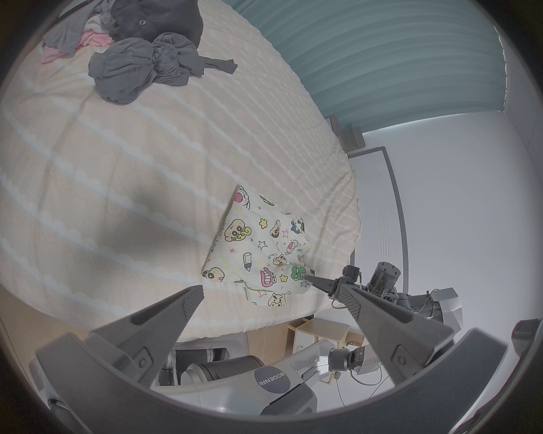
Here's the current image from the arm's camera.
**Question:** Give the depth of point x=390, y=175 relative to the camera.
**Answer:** 110.8cm from the camera.

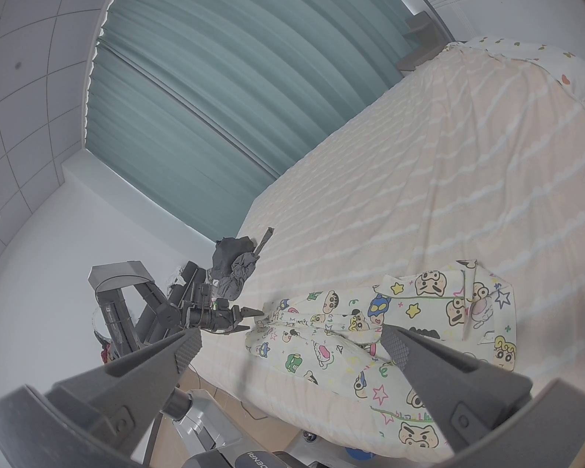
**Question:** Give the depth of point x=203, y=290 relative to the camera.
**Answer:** 46.8cm from the camera.

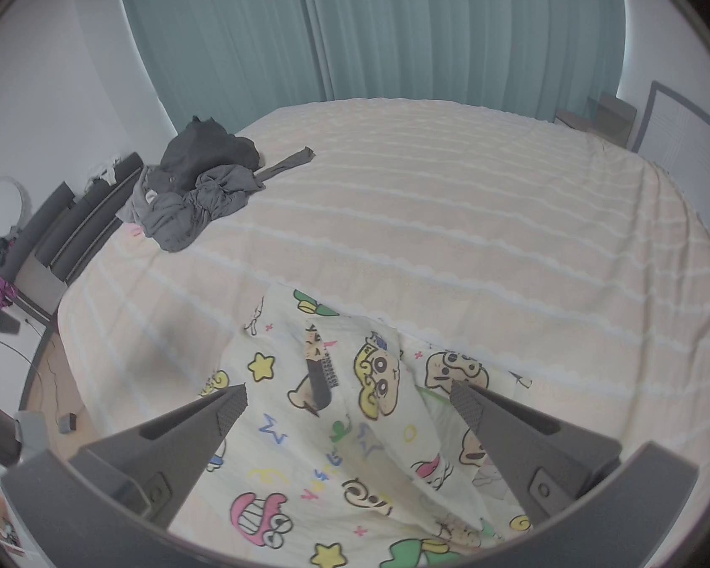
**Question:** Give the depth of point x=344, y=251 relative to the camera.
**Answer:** 28.8cm from the camera.

